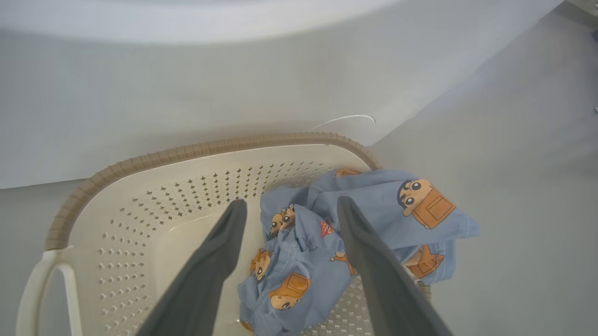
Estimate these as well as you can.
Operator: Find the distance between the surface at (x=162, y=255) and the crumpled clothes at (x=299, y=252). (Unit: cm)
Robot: Just about 18.1 centimetres.
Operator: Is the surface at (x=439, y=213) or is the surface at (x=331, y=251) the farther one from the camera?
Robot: The farther one is the surface at (x=331, y=251).
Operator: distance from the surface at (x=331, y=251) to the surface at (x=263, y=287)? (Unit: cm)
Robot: Roughly 7.6 centimetres.
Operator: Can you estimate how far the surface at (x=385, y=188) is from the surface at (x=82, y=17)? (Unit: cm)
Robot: Approximately 23.7 centimetres.
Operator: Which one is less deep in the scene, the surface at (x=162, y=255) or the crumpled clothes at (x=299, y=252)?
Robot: That's the crumpled clothes at (x=299, y=252).
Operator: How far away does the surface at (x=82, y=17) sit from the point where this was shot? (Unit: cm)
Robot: The depth is 10.4 centimetres.
